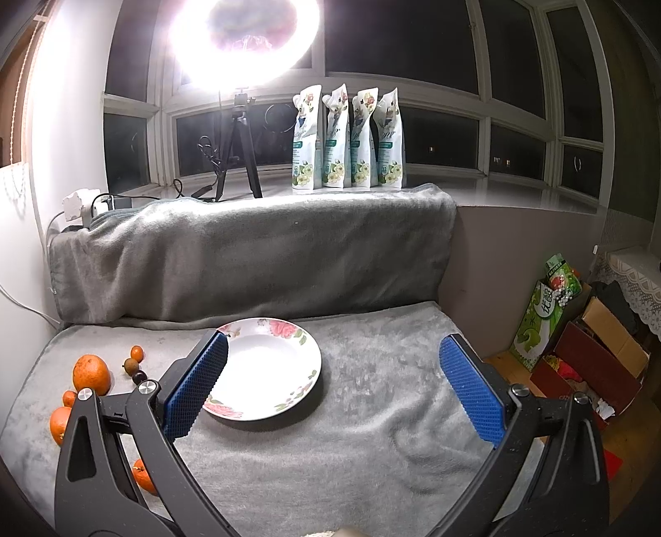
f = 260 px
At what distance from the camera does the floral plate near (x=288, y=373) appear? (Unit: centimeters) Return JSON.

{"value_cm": 31.0}

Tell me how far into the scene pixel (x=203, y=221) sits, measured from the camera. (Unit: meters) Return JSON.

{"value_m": 0.337}

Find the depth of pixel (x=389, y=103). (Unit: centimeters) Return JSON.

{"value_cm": 47.0}

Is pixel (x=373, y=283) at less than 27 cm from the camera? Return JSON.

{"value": false}

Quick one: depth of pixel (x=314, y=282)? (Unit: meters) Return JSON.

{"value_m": 0.407}

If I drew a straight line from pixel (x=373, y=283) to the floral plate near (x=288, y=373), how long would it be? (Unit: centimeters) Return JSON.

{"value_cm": 20.0}

